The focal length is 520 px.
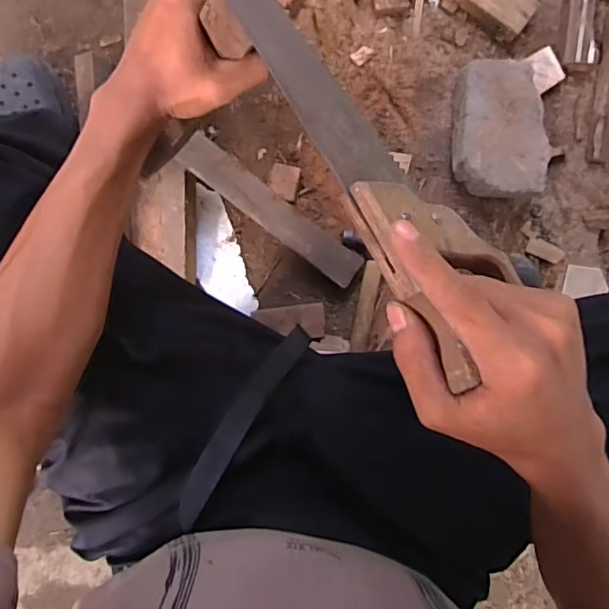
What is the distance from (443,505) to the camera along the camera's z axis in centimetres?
47.2

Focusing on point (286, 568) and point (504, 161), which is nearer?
point (286, 568)

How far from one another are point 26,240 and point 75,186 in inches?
1.91

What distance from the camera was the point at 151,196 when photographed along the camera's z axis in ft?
2.71

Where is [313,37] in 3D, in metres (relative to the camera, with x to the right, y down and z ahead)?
(0.014, -0.431, 0.846)

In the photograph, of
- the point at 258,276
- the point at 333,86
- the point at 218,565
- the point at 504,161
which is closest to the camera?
the point at 333,86

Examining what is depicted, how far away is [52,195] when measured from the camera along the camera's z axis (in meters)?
0.36

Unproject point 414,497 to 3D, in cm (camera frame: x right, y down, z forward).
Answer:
(9.9, 17.4, 47.2)

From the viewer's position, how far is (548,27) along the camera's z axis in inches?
32.84

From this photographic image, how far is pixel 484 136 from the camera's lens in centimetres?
78.4

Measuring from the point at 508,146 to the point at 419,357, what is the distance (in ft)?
2.11

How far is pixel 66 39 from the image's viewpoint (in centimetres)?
82.5

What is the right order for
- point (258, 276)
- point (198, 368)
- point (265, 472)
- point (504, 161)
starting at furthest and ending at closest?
point (258, 276) → point (504, 161) → point (198, 368) → point (265, 472)

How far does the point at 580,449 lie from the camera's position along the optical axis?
283mm

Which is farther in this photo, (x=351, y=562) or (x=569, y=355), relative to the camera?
(x=351, y=562)

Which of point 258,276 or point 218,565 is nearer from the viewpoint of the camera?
point 218,565

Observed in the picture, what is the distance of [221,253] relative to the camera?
882mm

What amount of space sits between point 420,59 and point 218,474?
726 millimetres

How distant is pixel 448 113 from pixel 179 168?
441 mm

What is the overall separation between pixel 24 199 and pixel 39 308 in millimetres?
99

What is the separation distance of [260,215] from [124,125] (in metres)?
0.45

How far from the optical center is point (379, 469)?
0.48m

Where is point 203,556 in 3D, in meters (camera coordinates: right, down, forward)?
(-0.065, 0.161, 0.335)
